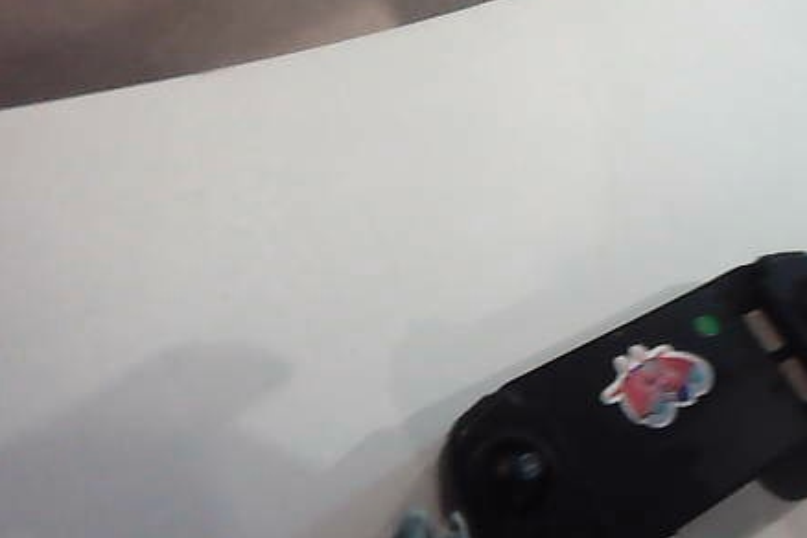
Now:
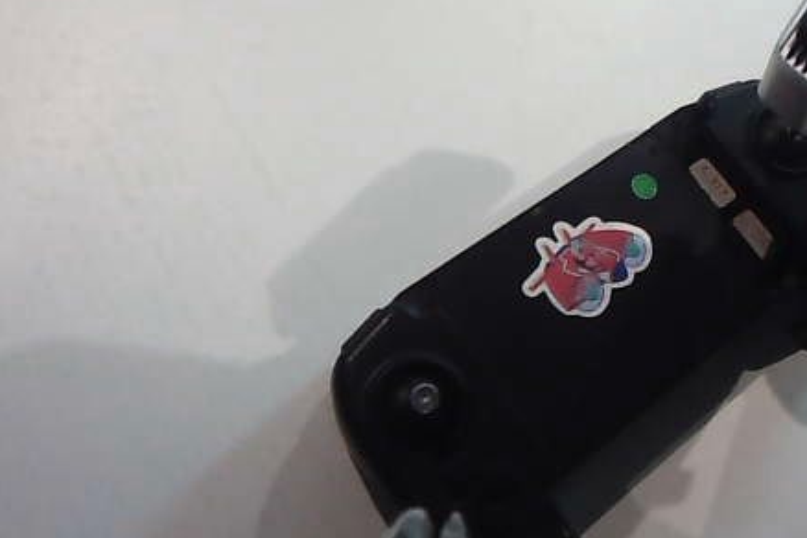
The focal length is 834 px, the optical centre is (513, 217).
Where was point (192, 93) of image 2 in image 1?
[351, 206]
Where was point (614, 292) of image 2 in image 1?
[678, 409]
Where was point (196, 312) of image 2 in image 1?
[334, 381]
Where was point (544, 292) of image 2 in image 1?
[620, 401]
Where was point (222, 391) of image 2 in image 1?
[347, 450]
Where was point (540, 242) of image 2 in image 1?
[619, 360]
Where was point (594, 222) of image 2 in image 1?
[664, 349]
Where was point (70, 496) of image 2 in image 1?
[219, 519]
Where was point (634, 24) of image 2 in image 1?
[702, 195]
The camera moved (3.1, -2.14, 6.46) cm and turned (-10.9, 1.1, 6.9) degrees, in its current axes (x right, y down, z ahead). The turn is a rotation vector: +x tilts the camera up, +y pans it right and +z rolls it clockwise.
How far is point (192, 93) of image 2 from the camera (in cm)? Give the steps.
In image 1: (351, 206)
Lens distortion: small
With the camera's turn undone = (351, 206) rotated by (10.9, -1.1, -6.9) degrees = (321, 66)
Shift in x = 321 - 192 = 129 px
Pixels from centre = 321 - 513 = -192 px
Depth = (focal length * move right - pixels from centre * move ahead) / shift = (834 * 3.1 - (-192) * 6.46) / 129 = (2585.4 - (-1240.32)) / 129 = 3825.72 / 129 = 29.7 cm
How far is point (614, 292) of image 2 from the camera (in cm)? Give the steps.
In image 1: (678, 409)
Lens distortion: small
With the camera's turn undone = (678, 409) rotated by (10.9, -1.1, -6.9) degrees = (670, 228)
Shift in y = 228 - 292 = -64 px
Pixels from centre = 228 - 217 = 11 px
Depth = (focal length * move down - pixels from centre * move ahead) / shift = (834 * (-2.14) - 11 * 6.46) / (-64) = (-1784.76 - 71.06) / (-64) = -1855.82 / (-64) = 29.0 cm
